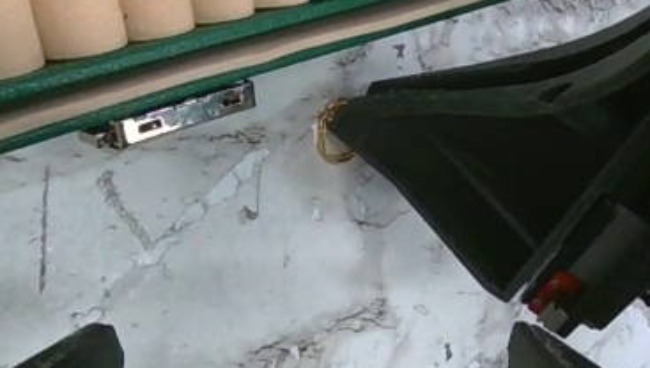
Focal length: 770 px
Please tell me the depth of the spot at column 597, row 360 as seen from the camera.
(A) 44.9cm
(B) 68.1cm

A

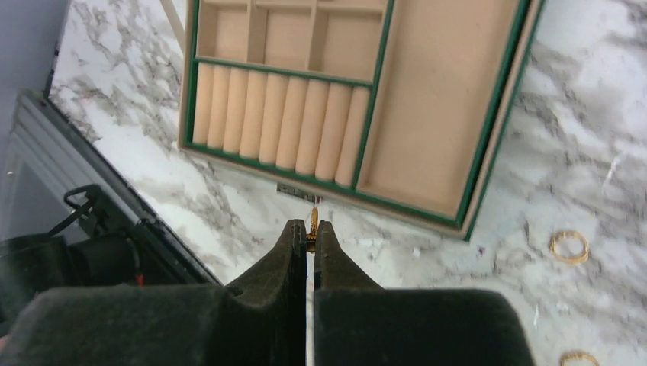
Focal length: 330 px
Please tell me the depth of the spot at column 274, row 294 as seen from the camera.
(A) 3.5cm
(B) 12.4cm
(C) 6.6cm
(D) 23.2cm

C

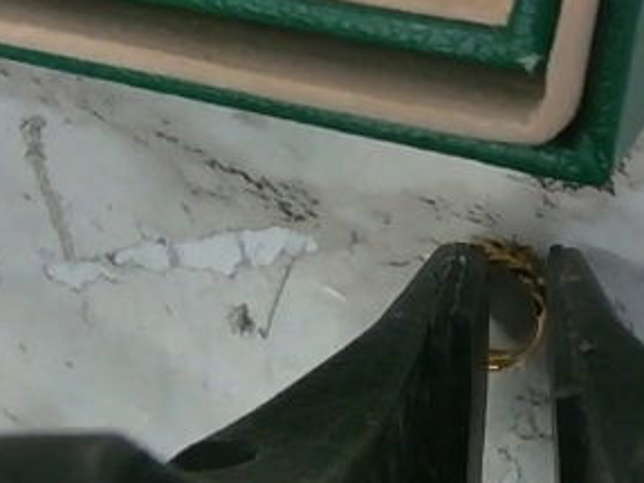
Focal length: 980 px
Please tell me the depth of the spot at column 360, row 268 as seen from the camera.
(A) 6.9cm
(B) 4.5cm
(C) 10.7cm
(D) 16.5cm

D

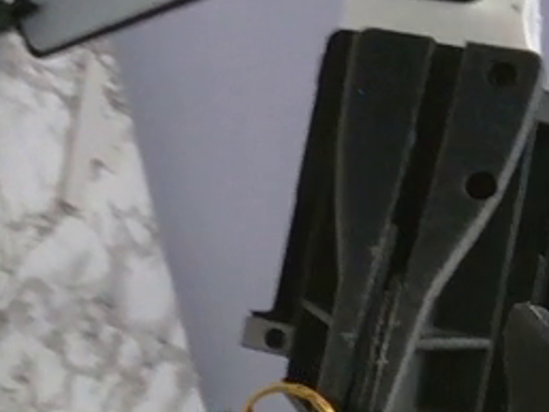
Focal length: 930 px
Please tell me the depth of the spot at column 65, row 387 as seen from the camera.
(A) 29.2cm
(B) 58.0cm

B

